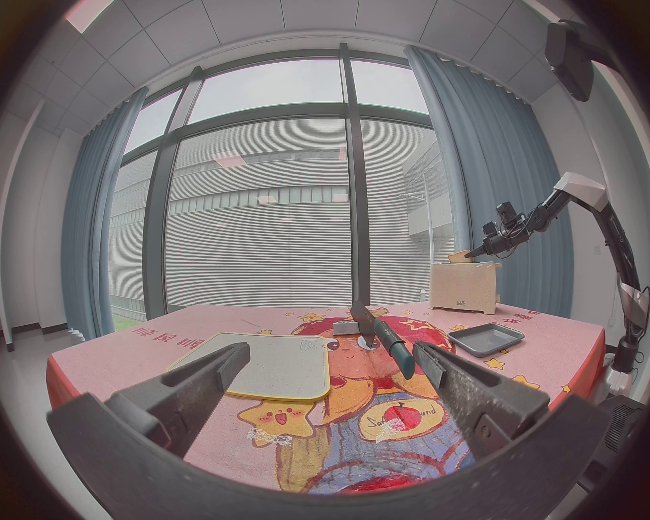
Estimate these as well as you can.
Q1. From where this photo was taken, how far away is pixel [222, 132]?
A1. Roughly 109.7 centimetres from the viewpoint.

Q2. Estimate how far from the lens pixel [308, 409] is.
A2. The depth is 17.3 centimetres.

Q3. Pixel [208, 321] is how far from the camera?
A3. Close to 45.9 centimetres.

